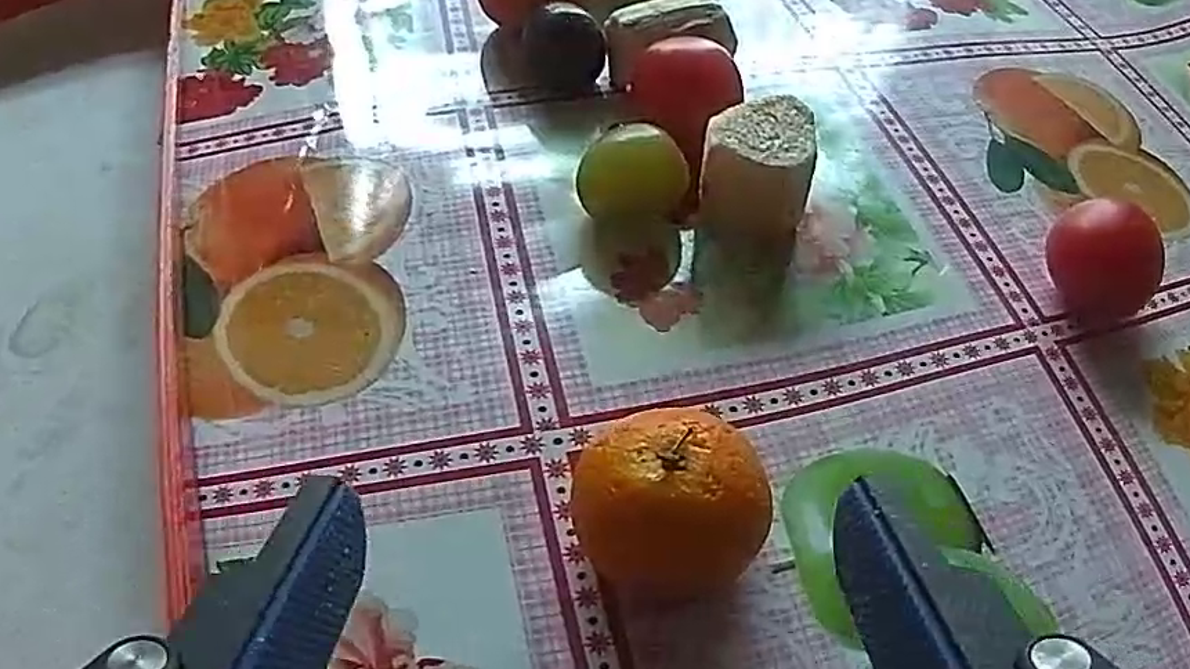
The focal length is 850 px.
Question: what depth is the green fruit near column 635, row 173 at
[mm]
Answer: approximately 205 mm

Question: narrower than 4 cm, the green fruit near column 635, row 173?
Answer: yes

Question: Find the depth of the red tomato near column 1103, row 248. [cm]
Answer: approximately 18.4 cm

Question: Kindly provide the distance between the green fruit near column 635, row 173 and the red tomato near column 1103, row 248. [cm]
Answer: approximately 11.9 cm

